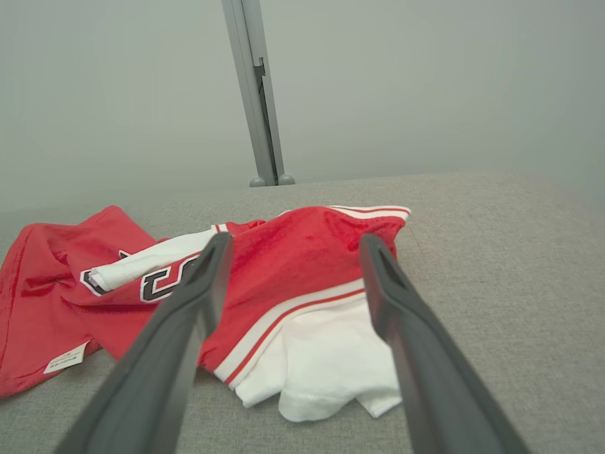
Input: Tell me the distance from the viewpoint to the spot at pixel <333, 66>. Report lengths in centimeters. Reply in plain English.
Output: The spot at pixel <333, 66> lies at roughly 62.9 cm from the camera.
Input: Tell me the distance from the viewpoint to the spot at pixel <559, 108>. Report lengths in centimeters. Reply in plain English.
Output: The spot at pixel <559, 108> lies at roughly 63.1 cm from the camera.
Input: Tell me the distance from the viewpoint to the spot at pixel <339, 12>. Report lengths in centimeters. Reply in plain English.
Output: The spot at pixel <339, 12> lies at roughly 57.6 cm from the camera.
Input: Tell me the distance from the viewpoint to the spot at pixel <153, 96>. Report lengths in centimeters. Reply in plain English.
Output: The spot at pixel <153, 96> lies at roughly 68.1 cm from the camera.
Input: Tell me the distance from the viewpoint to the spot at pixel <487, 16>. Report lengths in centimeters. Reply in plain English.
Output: The spot at pixel <487, 16> lies at roughly 55.9 cm from the camera.
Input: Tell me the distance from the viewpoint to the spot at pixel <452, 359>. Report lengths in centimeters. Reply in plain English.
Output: The spot at pixel <452, 359> lies at roughly 6.8 cm from the camera.
